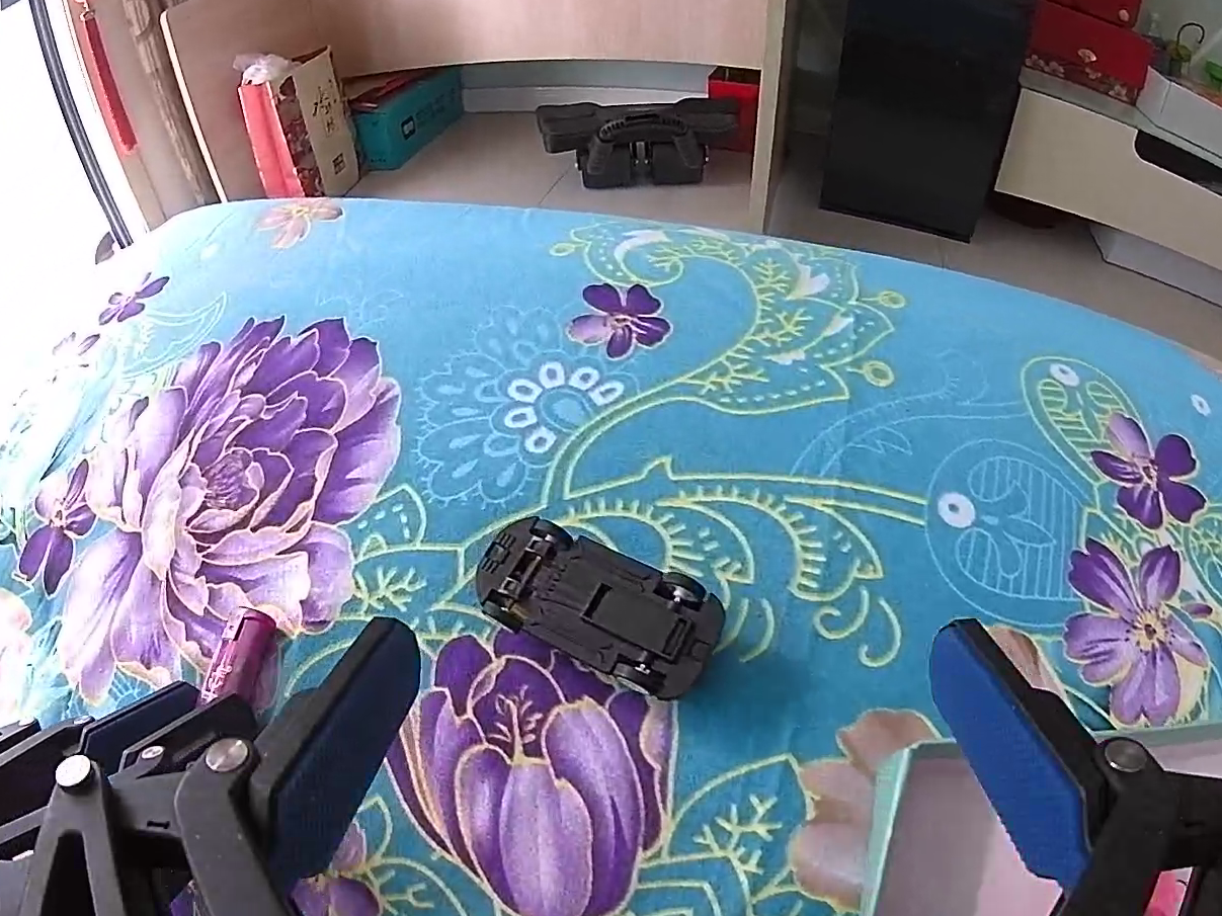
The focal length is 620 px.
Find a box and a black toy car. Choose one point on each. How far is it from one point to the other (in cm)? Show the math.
Box: pixel (400, 110), depth: about 123.4 cm
Black toy car: pixel (648, 627), depth: about 16.2 cm
Offset across the image: about 107.7 cm
Depth offset = 123.4 - 16.2 = 107.2 cm
Distance = sqrt(offset across the image^2 + depth offset^2) = sqrt(107.7^2 + 107.2^2) = 152.0 cm
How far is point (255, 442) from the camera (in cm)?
22.9
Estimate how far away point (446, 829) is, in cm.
14.4
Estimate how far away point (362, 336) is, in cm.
26.7
